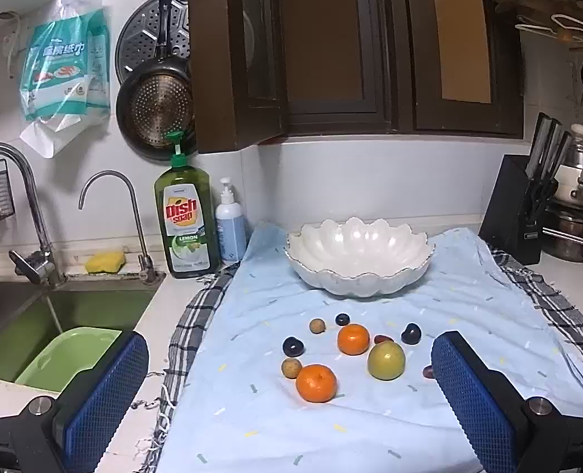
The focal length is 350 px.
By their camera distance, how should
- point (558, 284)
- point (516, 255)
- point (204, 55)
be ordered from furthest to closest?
1. point (516, 255)
2. point (558, 284)
3. point (204, 55)

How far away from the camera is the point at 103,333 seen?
710 millimetres

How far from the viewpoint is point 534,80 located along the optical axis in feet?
2.30

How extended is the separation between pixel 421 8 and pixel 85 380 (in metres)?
0.94

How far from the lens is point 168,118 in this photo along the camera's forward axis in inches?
25.44

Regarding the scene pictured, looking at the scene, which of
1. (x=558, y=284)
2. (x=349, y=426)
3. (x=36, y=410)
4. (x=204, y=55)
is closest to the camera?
(x=36, y=410)

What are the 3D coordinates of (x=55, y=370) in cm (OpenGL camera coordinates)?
(-55.1, -31.5, -62.1)

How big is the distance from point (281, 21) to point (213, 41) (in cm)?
47.4

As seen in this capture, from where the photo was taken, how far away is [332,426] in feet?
1.07

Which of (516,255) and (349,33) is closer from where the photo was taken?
(516,255)

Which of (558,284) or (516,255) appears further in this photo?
(516,255)

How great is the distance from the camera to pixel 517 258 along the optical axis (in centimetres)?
64.2

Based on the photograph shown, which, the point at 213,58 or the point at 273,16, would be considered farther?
the point at 273,16

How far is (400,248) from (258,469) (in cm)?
53.5

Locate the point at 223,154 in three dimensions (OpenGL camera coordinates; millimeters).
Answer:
(-149, 179, -729)

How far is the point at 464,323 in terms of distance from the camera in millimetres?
481

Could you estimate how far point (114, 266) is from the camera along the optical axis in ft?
2.44

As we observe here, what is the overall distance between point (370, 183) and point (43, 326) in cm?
86.8

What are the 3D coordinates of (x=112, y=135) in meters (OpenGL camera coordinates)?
(-0.414, 0.235, -0.696)

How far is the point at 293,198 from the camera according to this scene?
0.77 metres

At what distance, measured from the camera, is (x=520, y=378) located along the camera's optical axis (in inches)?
13.55

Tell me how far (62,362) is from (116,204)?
0.41 m

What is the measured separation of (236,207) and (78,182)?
421 mm
